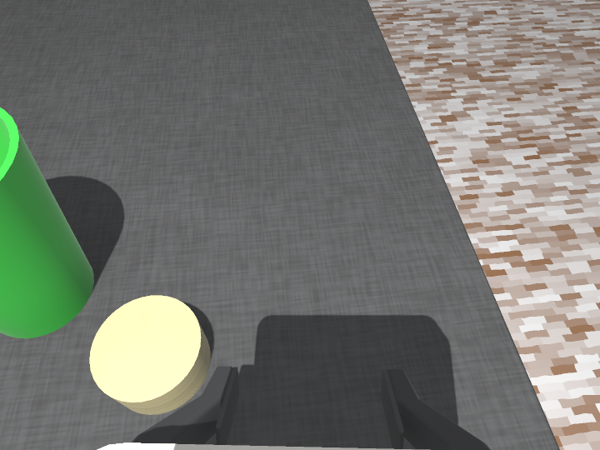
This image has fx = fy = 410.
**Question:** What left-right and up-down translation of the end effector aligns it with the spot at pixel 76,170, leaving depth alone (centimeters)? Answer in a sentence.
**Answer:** Aiming the tool tip at the spot at pixel 76,170 without moving forward requires 15.6 centimeters left and 5.6 centimeters up.

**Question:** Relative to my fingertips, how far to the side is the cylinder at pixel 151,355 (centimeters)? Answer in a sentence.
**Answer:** Lining my fingers up with the cylinder at pixel 151,355 takes a sideways move of 6.8 centimeters left.

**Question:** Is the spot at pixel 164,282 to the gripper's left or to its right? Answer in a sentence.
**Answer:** For alignment with the spot at pixel 164,282, the direction of travel is left.

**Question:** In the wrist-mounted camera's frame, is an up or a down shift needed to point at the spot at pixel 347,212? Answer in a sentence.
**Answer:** In the gripper's camera frame, the direction toward the spot at pixel 347,212 is up.

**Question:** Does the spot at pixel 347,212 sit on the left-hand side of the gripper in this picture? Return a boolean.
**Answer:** False

